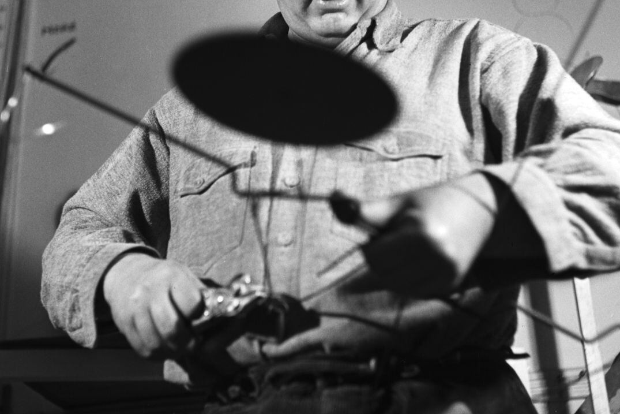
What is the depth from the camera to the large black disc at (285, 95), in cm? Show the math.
Edge pixels: (172, 64), (397, 116)
Actual size across the line of sight ≈ 19.4 cm
Size in pixels = √((397 - 172)² + (116 - 64)²) = 231 px
Focal length ≈ 980 px
Depth = focal length · actual size / size in pixels = 980 · 19.4 / 231 = 82.3 cm
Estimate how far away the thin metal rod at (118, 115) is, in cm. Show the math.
Edge pixels: (23, 68), (235, 169)
Actual size across the line of sight ≈ 22.6 cm
Size in pixels = √((235 - 23)² + (169 - 68)²) = 235 px
Depth = focal length · actual size / size in pixels = 980 · 22.6 / 235 = 94.2 cm
